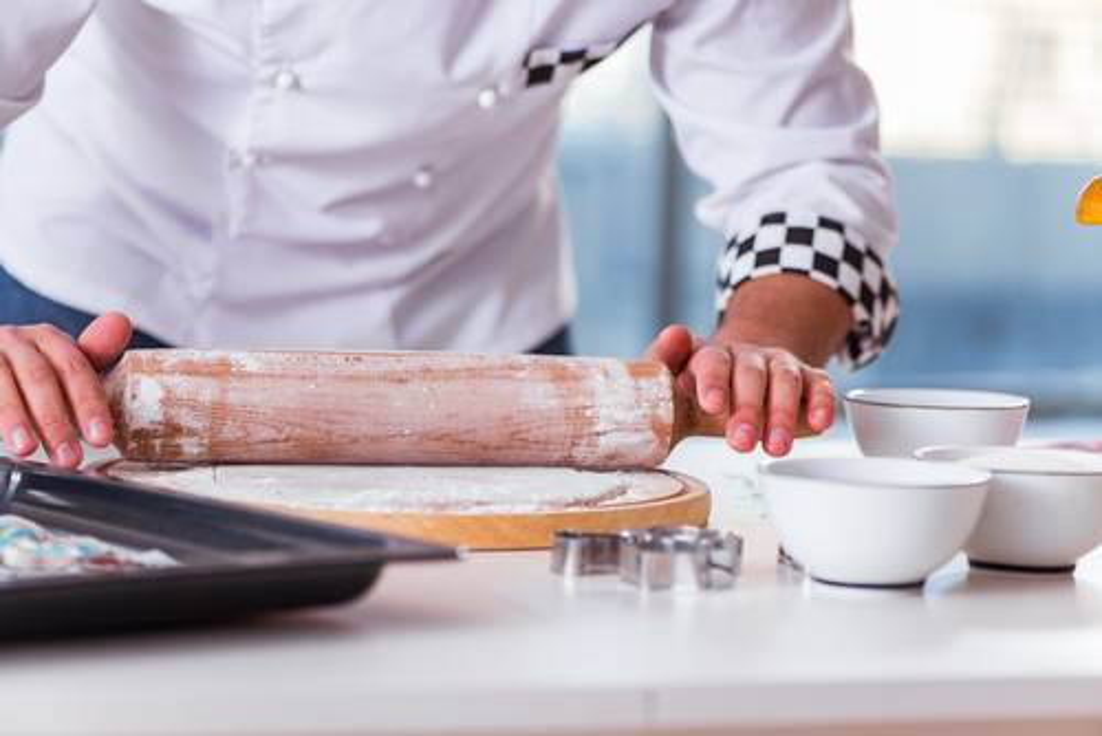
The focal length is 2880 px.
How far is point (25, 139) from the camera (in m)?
2.106
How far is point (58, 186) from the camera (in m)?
2.035
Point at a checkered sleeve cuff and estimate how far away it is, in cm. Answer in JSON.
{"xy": [823, 267], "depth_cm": 184.0}
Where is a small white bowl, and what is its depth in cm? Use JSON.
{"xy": [871, 516], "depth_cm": 126.4}
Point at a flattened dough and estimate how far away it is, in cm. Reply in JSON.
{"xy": [411, 485], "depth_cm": 141.2}
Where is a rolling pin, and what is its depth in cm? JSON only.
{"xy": [397, 408], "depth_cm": 146.5}
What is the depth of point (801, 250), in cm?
185.0
